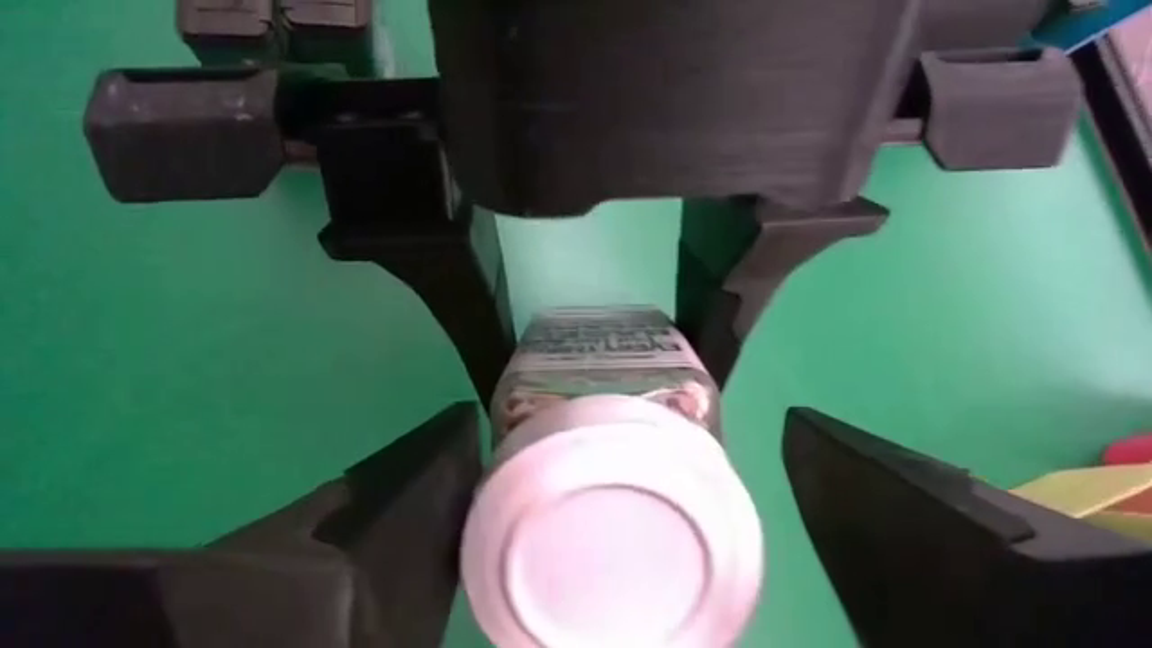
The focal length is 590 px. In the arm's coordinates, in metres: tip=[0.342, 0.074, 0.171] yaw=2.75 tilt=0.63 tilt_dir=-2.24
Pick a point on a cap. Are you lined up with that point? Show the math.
Cap: at (612, 524)
Where the gripper would land if it went straight down: (641, 427)
Gap right in the picture ≈ -0.013 m
Gap up in the picture ≈ -0.015 m
Picture right, in the arm's axes = (cos(yaw), sin(yaw)) = (cos(2.75), sin(2.75)) = (-0.924, 0.382)
Picture up, in the arm's axes = (-sin(yaw), cos(yaw)) = (-0.382, -0.924)
Move = gap right × picture right + gap up × picture up = -0.013 × (-0.924, 0.382) + (-0.015) × (-0.382, -0.924) = (0.018, 0.009) m
Goal = tip + move = (0.342, 0.074) + (0.018, 0.009) = (0.360, 0.083) m
Distance to move = √(0.018² + 0.009²) = 0.02012 m
Lined up (within 0.02 m)? 0.02012 ≥ 0.02, so no
